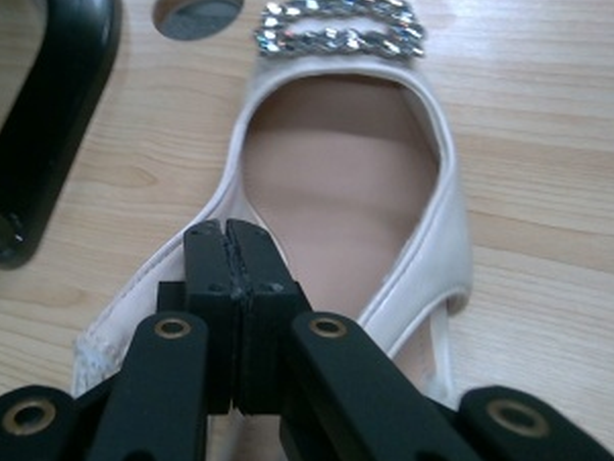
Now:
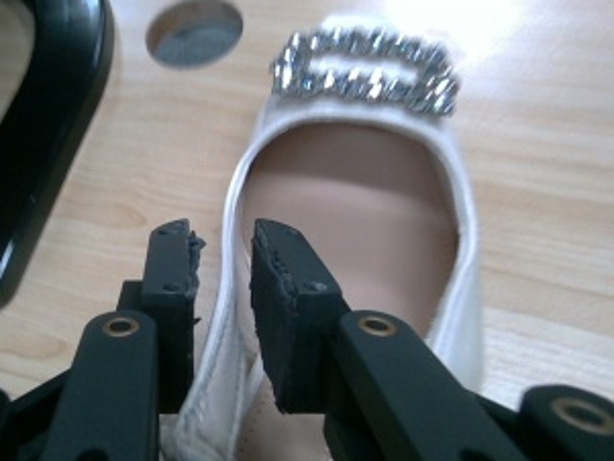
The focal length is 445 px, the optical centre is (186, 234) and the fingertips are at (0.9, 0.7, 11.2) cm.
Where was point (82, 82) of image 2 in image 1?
[93, 57]
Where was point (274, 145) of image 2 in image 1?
[267, 105]
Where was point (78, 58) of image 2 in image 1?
[89, 35]
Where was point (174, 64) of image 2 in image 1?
[179, 37]
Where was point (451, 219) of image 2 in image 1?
[433, 155]
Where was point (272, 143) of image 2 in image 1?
[265, 103]
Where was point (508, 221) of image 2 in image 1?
[493, 168]
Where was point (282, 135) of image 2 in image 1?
[273, 94]
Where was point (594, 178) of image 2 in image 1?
[574, 126]
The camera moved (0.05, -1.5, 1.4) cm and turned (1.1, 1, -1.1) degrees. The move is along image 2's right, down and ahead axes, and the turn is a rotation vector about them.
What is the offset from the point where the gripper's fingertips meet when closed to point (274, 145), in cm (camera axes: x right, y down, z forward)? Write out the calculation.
Same point in image 1: (267, 105)
Lens distortion: small
Corrected for the turn = (267, 105) rotated by (-1.1, -1, 1.1) degrees = (261, 116)
Parallax in y = 116 − 145 = -29 px
Pixels from centre = 116 − 234 = -118 px
Depth = (focal length × move down − pixels from centre × move ahead) / parallax = (445 × (-1.5) − (-118) × 1.4) / (-29) = (-667.5 − (-165.2)) / (-29) = -502.3 / (-29) = 17.3 cm
Right of the camera = (x − centre x) × depth / focal length = (274 − 186) × 17.3 / 445 = 3.4 cm
Down from the camera = (y − centre y) × depth / focal length = (145 − 234) × 17.3 / 445 = -3.5 cm
Offset = (right, down, depth) − fingertips = (3.4, -3.5, 17.3) − (0.9, 0.7, 11.2) = (2.5, -4.2, 6.1) cm
Between the fingers? no
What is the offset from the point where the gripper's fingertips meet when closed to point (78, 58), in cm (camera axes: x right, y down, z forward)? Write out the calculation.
Same point in image 1: (89, 35)
Lens distortion: small, but there's too little parallax to triangulate reliably
Depth by eye ≈ 21.6 cm
Right of the camera = (x − centre x) × depth / focal length = (78 − 186) × 21.6 / 445 = -5.2 cm
Down from the camera = (y − centre y) × depth / focal length = (58 − 234) × 21.6 / 445 = -8.5 cm
Offset = (right, down, depth) − fingertips = (-5.2, -8.5, 21.6) − (0.9, 0.7, 11.2) = (-6.1, -9.2, 10.4) cm
Between the fingers? no
